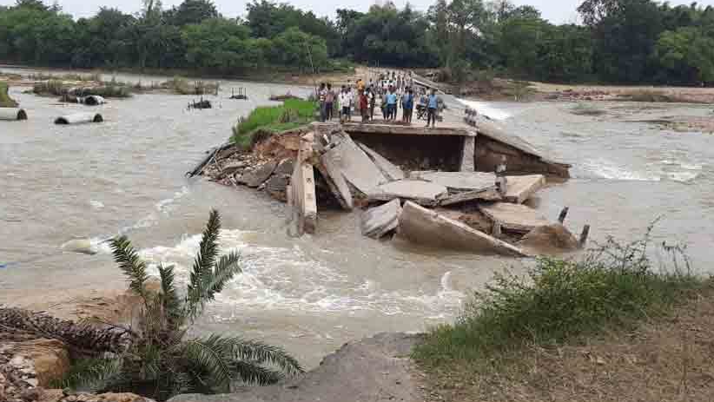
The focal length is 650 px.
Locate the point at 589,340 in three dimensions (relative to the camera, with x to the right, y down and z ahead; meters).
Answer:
(2.28, 1.37, 6.40)

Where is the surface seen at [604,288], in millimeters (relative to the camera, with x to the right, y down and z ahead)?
(2634, 937, 6967)

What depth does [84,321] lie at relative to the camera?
7462mm

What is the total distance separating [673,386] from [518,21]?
252 feet

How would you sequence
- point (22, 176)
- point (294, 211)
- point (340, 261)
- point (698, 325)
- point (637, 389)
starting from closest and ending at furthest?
point (637, 389)
point (698, 325)
point (340, 261)
point (294, 211)
point (22, 176)

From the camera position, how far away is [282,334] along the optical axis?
352 inches

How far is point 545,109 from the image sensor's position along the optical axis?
5112cm

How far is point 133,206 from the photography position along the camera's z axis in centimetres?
1659

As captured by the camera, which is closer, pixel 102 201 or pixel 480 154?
pixel 102 201

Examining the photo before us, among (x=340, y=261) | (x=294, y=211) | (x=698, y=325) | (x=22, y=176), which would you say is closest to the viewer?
(x=698, y=325)

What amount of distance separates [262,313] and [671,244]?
10024 mm

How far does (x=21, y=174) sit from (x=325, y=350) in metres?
14.5

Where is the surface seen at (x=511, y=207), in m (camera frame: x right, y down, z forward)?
(3.64, 0.15, 15.44)

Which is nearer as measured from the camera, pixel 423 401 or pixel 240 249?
pixel 423 401

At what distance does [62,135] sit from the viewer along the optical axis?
87.8 feet

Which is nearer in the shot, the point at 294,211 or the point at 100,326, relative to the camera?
the point at 100,326

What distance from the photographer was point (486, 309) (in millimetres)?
7015

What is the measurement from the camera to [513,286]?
23.1ft

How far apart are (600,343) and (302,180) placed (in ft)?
32.1

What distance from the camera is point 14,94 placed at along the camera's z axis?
144ft

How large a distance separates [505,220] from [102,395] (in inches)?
409

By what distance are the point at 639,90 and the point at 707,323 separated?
65651mm

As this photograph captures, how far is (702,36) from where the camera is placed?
254 feet
